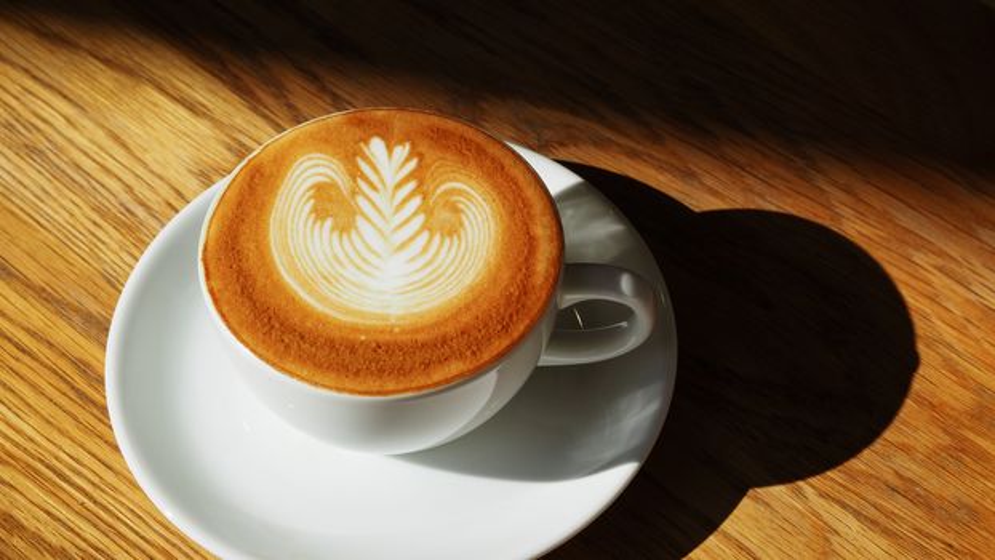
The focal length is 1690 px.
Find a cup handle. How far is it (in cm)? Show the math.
Location: (608, 335)
Opposite edges: (544, 365), (639, 276)
Size in the image = sqrt((639 - 544)^2 + (365 - 276)^2) = 130 px
Physical size: about 3.6 cm
Depth = focal length * physical size / size in the image = 1690 * 3.6 / 130 = 46.8 cm
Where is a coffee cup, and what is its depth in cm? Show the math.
Location: (397, 279)
Opposite edges: (202, 250), (653, 317)
Size in the image = sqrt((653 - 202)^2 + (317 - 250)^2) = 456 px
Physical size: about 12.3 cm
Depth = focal length * physical size / size in the image = 1690 * 12.3 / 456 = 45.6 cm
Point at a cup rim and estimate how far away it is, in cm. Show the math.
Location: (347, 394)
Opposite edges: (197, 269), (562, 279)
Size in the image = sqrt((562 - 197)^2 + (279 - 269)^2) = 365 px
Physical size: about 9.5 cm
Depth = focal length * physical size / size in the image = 1690 * 9.5 / 365 = 44.0 cm
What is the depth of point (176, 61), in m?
0.575
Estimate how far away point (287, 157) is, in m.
0.474
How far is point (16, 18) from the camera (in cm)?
58.0
